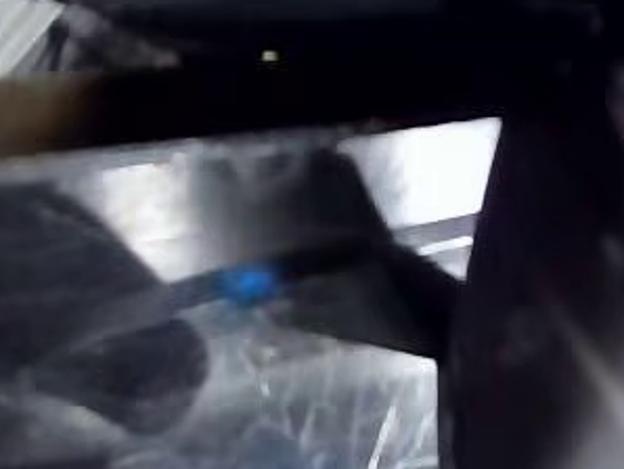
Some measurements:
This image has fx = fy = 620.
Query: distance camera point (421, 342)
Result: Estimated at 3.9 inches.
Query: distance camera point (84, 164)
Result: Estimated at 2.5 inches.
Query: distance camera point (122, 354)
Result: Estimated at 3.5 inches.
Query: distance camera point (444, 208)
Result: Estimated at 3.5 inches.
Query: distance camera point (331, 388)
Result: Estimated at 4.0 inches.
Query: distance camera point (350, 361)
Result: Estimated at 3.9 inches.
